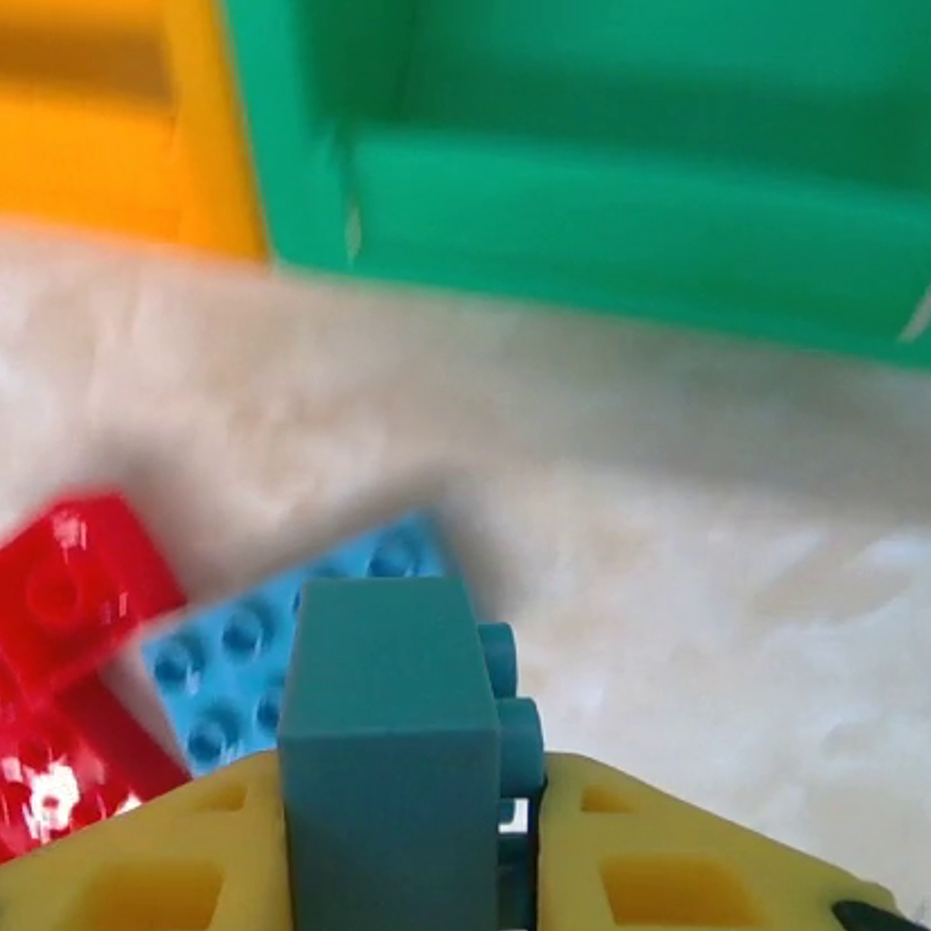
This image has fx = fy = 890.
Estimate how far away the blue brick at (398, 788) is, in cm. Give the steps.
True size ~ 1.8 cm
Endpoints: (285, 788), (501, 788)
Size in the image = 501 - 285 = 216 px
Distance = focal length * true size / size in the image = 890 * 1.8 / 216 = 7.4 cm
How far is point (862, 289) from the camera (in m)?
0.13
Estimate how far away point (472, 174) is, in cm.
13.6
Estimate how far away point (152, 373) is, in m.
0.20
